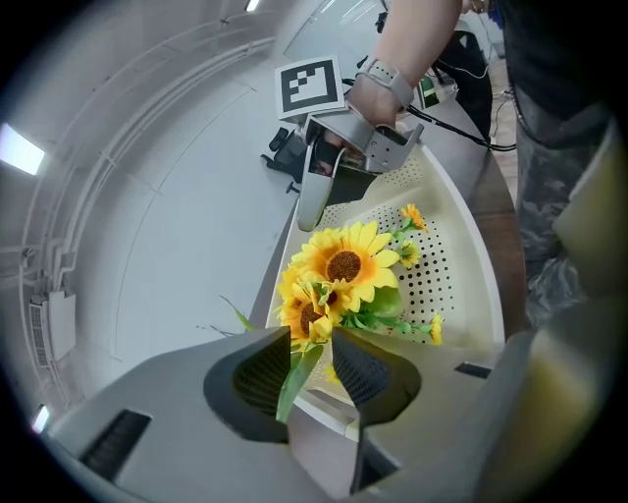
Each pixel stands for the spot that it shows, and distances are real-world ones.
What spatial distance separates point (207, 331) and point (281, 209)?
6.647 feet

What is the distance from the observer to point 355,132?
0.121 metres

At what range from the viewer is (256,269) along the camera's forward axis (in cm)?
196.8

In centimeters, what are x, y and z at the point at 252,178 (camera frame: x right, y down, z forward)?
(-88.1, -102.1, 185.7)

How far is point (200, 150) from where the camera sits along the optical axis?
1436 mm

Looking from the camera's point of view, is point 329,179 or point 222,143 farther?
point 222,143

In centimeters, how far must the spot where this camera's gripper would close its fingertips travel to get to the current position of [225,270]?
202.7

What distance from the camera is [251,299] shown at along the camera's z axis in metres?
1.946

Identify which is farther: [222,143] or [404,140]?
[222,143]

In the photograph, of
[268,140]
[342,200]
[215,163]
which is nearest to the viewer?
[342,200]

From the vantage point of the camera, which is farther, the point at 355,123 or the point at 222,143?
the point at 222,143

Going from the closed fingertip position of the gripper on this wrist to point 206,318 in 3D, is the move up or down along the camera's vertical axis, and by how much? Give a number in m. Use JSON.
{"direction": "down", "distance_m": 0.846}

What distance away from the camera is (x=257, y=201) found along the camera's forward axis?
1.922 meters

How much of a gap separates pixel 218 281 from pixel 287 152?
1885 millimetres

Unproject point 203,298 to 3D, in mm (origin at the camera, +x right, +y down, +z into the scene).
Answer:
(-1444, 604, 1597)

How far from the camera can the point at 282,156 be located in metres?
1.729

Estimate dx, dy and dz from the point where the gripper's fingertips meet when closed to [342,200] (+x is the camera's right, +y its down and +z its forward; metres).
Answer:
(0.030, -0.125, 0.091)

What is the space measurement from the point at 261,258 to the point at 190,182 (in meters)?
1.384

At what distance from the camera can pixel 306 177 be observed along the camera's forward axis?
157 millimetres

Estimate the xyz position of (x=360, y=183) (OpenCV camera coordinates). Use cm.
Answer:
(6.1, -9.3, 18.6)

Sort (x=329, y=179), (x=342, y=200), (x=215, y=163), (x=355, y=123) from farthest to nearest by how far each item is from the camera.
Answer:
(x=215, y=163) → (x=342, y=200) → (x=329, y=179) → (x=355, y=123)

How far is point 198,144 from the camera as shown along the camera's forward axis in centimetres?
140.9

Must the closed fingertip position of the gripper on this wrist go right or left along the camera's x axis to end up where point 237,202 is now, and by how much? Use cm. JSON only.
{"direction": "left", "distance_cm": 103.9}

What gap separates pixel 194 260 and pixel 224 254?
380 mm

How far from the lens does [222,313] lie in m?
1.726

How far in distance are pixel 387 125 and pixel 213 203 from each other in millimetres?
2081

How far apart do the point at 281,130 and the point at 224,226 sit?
1.425m
